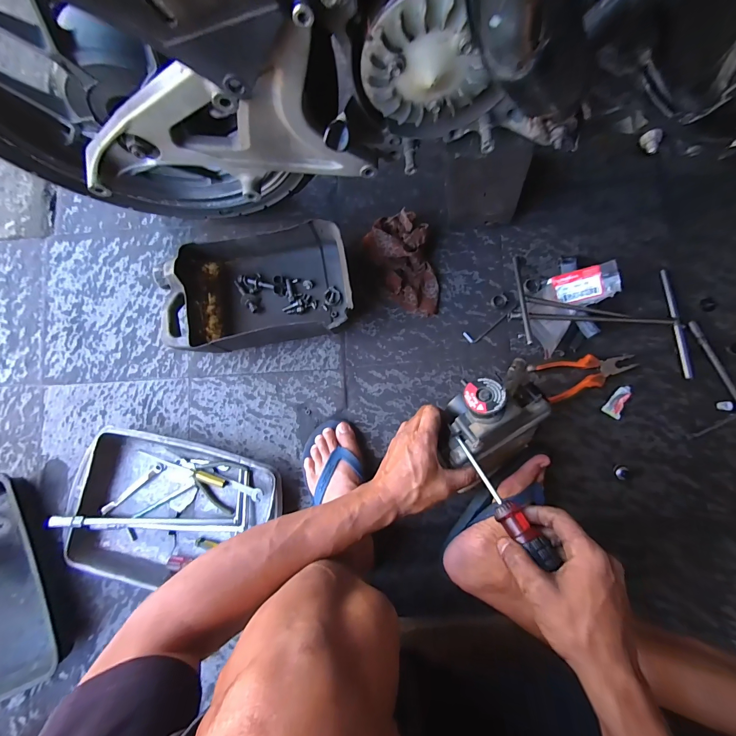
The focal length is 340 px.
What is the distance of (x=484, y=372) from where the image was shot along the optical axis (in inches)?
23.66

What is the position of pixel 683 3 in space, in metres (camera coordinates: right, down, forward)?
(0.334, -0.385, 0.357)

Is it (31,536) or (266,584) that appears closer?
(266,584)

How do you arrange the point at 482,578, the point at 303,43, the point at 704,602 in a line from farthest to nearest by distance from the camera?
1. the point at 704,602
2. the point at 482,578
3. the point at 303,43

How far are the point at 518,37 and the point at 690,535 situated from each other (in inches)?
29.49

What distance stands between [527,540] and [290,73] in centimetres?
49.2

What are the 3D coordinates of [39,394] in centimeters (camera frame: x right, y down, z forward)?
(-63.0, 5.1, 64.7)

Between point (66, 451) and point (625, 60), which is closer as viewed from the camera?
point (625, 60)

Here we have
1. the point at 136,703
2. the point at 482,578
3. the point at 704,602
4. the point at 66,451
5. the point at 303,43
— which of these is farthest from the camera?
the point at 66,451

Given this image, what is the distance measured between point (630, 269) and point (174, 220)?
85.6 cm

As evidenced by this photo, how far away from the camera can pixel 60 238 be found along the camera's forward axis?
0.670m

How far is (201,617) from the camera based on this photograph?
285 millimetres

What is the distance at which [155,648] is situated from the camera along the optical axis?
0.264 m

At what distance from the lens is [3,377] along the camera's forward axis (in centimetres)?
65.3

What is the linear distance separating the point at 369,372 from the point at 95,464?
1.667 feet

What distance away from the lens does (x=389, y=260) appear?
1.978 ft

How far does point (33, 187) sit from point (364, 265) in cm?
71.1

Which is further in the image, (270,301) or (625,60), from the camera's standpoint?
(270,301)

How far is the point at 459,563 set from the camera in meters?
0.504

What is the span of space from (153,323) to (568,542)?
0.726 metres

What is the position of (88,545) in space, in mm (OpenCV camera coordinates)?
(-498, 316, 602)

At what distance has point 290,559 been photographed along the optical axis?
13.02 inches

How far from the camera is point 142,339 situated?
647mm
